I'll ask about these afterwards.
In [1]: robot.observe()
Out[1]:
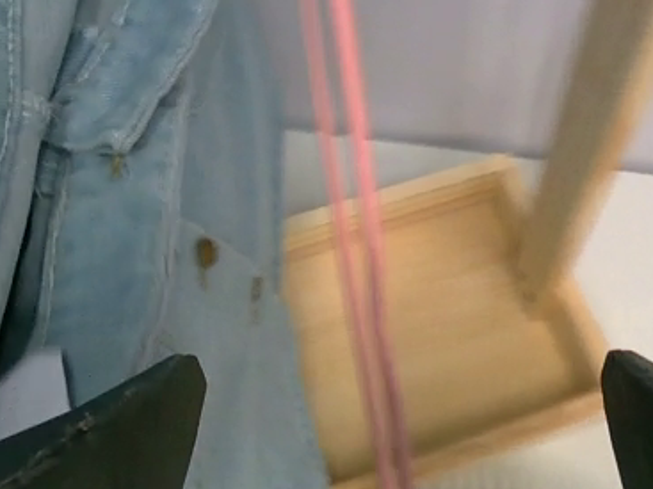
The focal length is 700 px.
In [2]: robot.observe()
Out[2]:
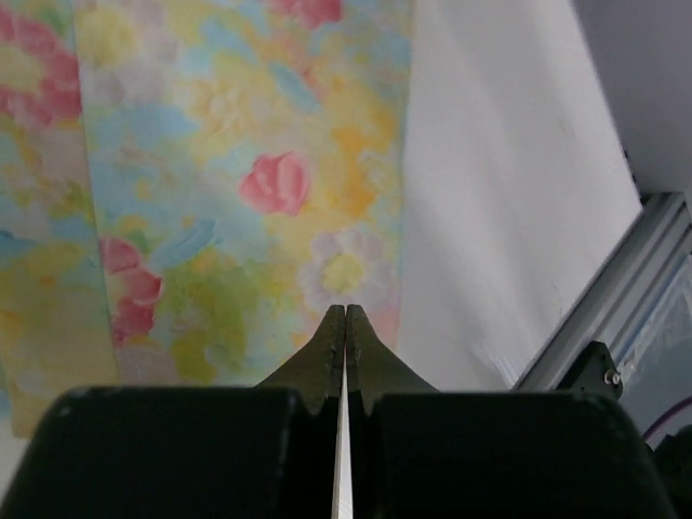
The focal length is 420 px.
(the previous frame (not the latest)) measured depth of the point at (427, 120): 25.0 in
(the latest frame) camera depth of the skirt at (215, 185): 7.4 in
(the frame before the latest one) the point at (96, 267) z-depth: 8.0 in
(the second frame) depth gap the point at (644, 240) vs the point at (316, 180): 8.0 in
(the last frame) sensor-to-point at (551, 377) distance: 13.8 in
